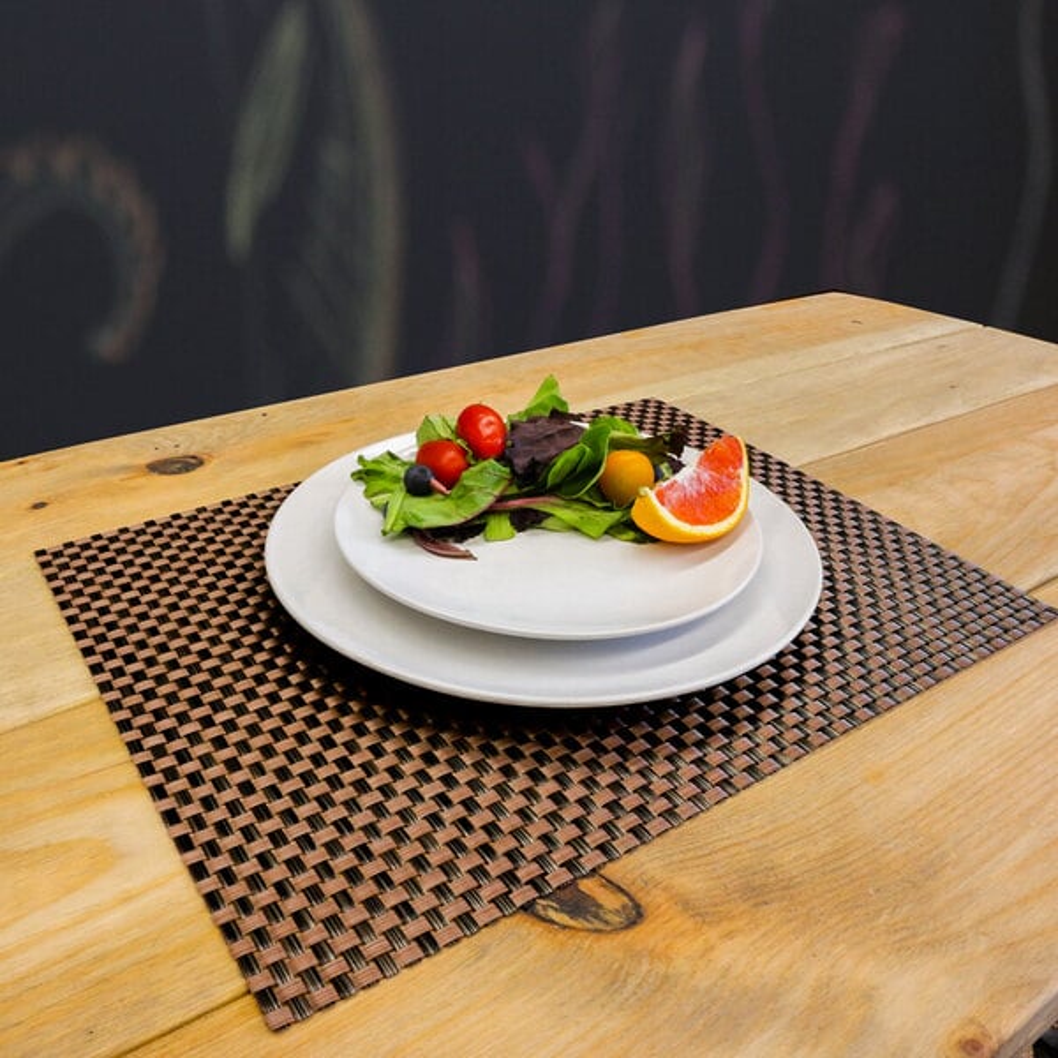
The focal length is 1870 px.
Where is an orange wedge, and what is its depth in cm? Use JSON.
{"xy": [699, 496], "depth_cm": 95.3}
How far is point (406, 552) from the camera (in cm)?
93.7
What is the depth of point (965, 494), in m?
1.12
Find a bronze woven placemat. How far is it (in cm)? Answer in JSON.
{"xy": [454, 782], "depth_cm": 83.1}
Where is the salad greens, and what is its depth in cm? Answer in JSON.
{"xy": [521, 478], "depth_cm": 97.1}
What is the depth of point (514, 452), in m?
0.97
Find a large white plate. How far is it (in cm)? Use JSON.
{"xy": [519, 656], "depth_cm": 88.6}
